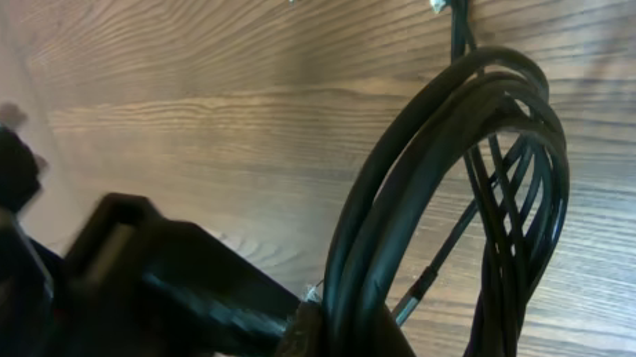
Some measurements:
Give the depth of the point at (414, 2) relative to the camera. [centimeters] 26.8 centimeters
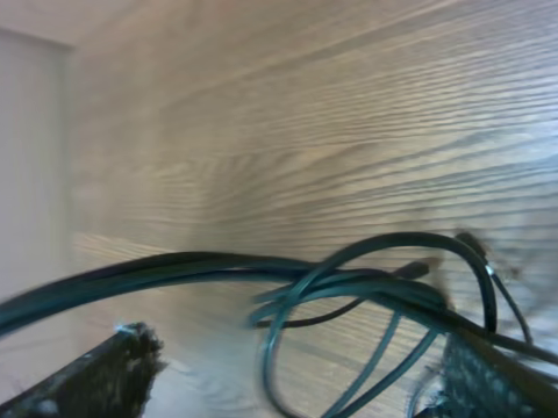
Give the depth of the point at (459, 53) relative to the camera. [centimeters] 25.8 centimeters
